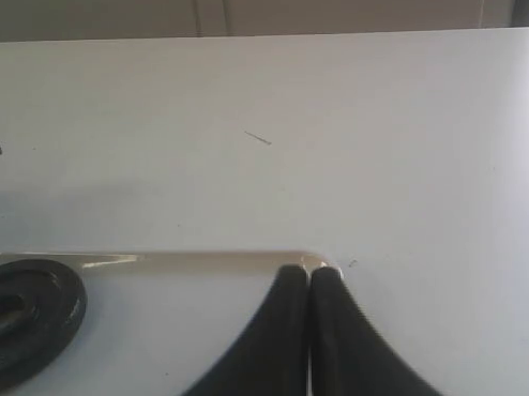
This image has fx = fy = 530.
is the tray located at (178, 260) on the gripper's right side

Nope.

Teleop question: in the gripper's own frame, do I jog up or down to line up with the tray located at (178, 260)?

Down.

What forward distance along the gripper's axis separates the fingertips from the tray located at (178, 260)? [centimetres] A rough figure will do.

23 centimetres.

